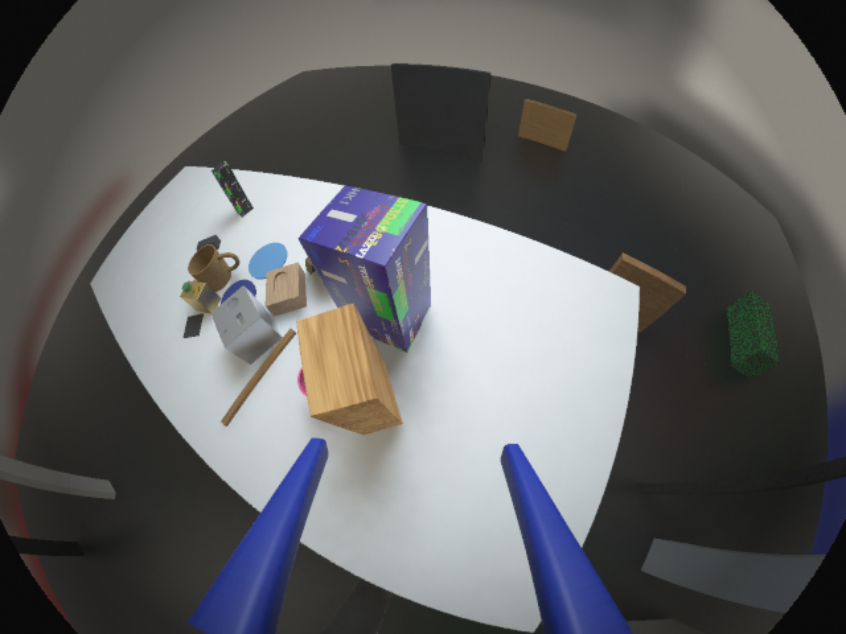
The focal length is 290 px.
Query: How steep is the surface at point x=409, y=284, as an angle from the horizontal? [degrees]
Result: about 90°
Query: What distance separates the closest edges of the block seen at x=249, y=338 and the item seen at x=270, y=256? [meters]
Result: about 0.067 m
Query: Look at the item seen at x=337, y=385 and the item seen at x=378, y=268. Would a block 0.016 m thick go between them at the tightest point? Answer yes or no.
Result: yes
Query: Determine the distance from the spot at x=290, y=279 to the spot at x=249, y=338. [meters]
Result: about 0.126 m
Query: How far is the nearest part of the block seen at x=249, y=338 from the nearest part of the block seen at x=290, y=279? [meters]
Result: about 0.008 m
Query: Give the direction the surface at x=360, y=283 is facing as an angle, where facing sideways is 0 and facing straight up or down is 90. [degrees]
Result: about 0°
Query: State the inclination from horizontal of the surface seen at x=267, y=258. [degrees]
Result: about 0°
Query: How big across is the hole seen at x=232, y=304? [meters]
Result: about 0.026 m
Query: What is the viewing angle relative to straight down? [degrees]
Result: about 27°
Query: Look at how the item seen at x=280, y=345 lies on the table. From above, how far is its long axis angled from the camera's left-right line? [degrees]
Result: about 57°
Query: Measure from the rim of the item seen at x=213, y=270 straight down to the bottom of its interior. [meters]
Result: about 0.069 m
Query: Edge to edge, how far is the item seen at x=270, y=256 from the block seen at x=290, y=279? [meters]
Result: about 0.021 m
